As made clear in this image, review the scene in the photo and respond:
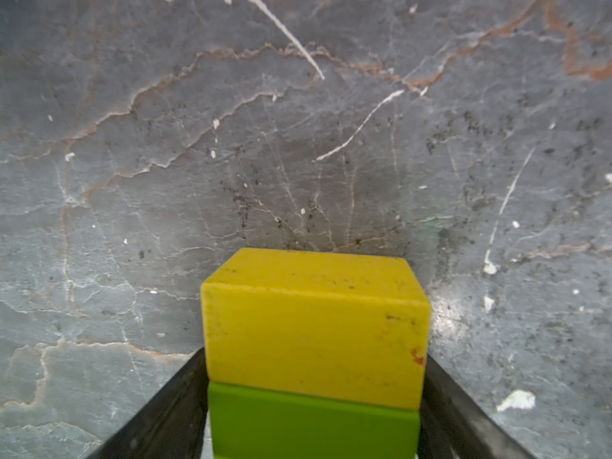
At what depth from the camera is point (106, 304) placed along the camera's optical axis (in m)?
0.11

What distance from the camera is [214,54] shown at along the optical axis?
0.269 ft

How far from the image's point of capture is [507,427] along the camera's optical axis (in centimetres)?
9.8

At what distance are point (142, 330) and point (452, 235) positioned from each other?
129 mm

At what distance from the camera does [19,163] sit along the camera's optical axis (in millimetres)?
103

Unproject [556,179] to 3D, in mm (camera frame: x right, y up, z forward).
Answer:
(75, 14, 76)

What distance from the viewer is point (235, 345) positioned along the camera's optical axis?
0.07 metres

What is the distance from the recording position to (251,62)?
0.08 meters

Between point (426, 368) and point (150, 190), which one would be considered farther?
point (150, 190)

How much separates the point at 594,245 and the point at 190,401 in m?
0.13

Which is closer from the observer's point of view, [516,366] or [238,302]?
[238,302]

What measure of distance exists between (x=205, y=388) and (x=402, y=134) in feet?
0.32

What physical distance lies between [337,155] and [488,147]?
0.149 ft

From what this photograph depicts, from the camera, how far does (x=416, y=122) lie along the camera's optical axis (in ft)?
0.26

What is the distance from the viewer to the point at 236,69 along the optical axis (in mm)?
82

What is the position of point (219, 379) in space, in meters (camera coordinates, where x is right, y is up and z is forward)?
(-0.025, -0.040, 0.075)
